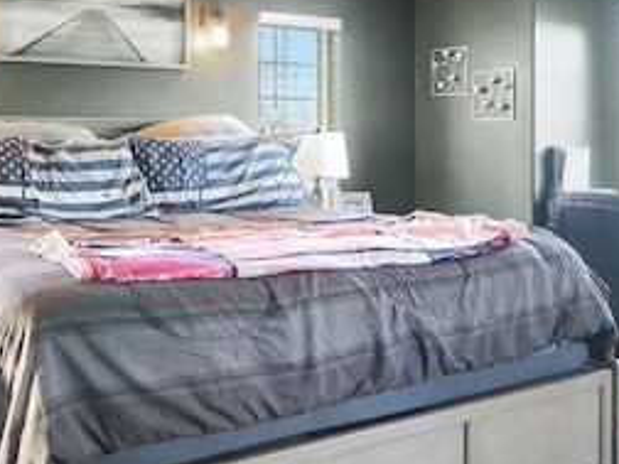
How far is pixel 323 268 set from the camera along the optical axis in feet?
6.61

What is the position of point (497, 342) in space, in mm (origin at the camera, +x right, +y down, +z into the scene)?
(512, 301, 2330)

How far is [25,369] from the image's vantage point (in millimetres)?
1552

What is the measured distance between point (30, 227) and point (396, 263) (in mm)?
1429

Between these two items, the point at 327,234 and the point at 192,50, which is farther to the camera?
the point at 192,50

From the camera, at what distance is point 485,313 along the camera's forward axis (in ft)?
7.56

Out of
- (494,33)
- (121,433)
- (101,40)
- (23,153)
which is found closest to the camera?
(121,433)

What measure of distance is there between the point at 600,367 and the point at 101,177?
194 centimetres

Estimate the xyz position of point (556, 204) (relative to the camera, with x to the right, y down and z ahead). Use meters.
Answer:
(1.07, -0.13, 3.67)

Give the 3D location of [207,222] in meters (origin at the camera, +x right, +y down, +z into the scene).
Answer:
(-0.41, -0.04, 3.13)

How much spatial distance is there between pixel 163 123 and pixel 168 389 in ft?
8.32

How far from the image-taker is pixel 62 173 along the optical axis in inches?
122

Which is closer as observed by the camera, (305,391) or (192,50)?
(305,391)

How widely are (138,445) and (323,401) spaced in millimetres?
481

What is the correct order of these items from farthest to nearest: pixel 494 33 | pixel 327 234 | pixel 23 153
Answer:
pixel 494 33 → pixel 23 153 → pixel 327 234

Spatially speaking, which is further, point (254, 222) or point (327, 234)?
point (254, 222)

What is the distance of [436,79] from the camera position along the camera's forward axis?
5.19 metres

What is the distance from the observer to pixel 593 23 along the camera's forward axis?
16.0ft

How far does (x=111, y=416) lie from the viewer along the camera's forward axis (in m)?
1.62

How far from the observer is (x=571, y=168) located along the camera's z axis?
4.67 meters

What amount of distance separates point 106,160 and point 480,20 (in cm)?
267

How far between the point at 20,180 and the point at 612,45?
3.55 m

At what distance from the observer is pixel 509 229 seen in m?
2.59
